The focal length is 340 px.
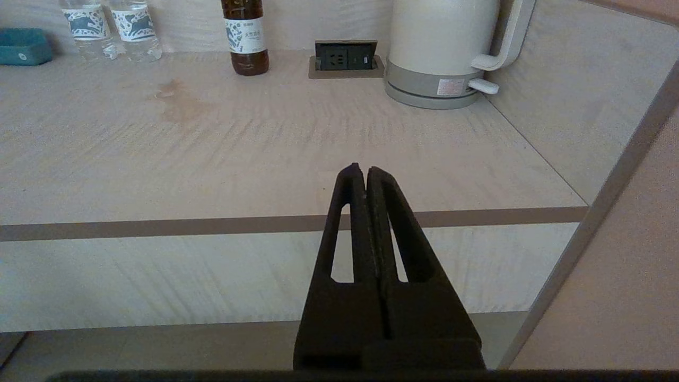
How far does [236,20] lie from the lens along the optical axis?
0.532 m

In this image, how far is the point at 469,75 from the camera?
43.2 centimetres

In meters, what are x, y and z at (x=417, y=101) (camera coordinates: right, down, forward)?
(0.100, -0.119, 0.446)

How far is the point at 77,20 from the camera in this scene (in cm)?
62.4

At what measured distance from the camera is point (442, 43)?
0.414m

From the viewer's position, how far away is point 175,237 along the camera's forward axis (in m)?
0.273

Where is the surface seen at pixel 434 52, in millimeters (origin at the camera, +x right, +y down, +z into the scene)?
(115, -172, 421)

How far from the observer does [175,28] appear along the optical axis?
651 millimetres

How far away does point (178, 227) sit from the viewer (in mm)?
275

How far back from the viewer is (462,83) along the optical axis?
435 mm

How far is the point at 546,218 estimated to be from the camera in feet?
0.935
